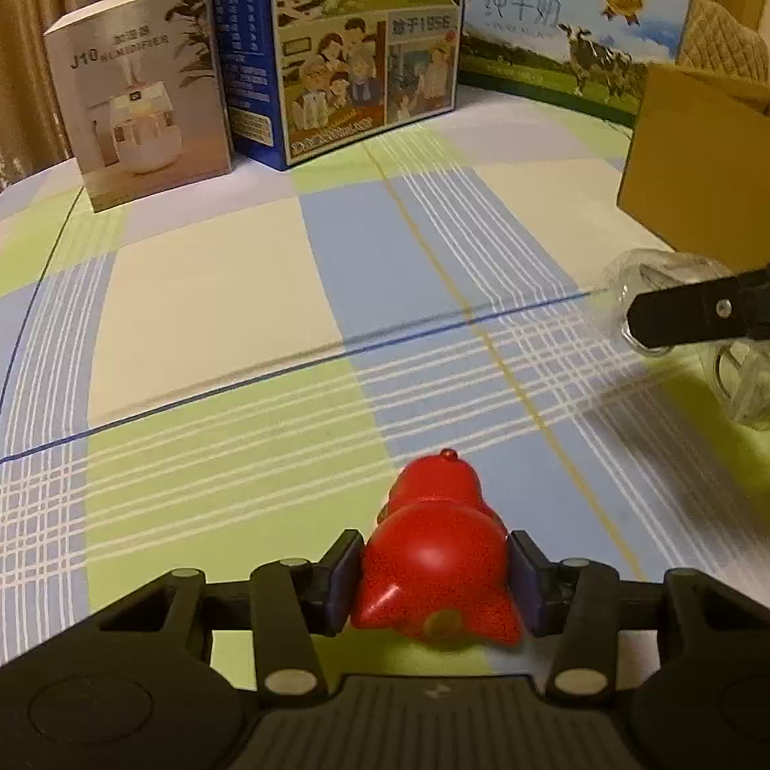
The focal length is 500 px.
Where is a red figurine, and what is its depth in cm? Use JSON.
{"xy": [437, 561], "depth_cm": 12.4}
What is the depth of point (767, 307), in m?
0.098
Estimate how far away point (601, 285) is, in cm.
29.1
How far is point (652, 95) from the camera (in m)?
0.268
